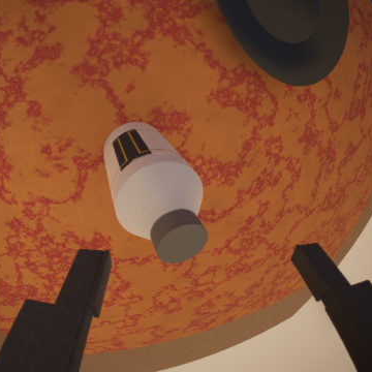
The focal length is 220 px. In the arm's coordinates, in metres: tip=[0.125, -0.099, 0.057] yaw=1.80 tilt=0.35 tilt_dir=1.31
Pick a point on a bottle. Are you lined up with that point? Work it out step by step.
Bottle: pixel (155, 191)
Spot straight below the gripper: (194, 233)
Error right in the image ≈ -0.015 m
Error up in the image ≈ 0.013 m
Image right, in the arm's axes = (cos(yaw), sin(yaw)) = (cos(1.80), sin(1.80)) = (-0.227, 0.974)
Image up, in the arm's axes = (-sin(yaw), cos(yaw)) = (-0.974, -0.227)
Move = error right × image right + error up × image up = -0.015 × (-0.227, 0.974) + 0.013 × (-0.974, -0.227) = (-0.009, -0.018) m
New position = tip + move = (0.125, -0.099) + (-0.009, -0.018) = (0.116, -0.117) m
Distance to move = √((-0.009)² + (-0.018)²) = 0.02012 m
Lined up (within 0.02 m)? 0.02012 ≥ 0.02, so no
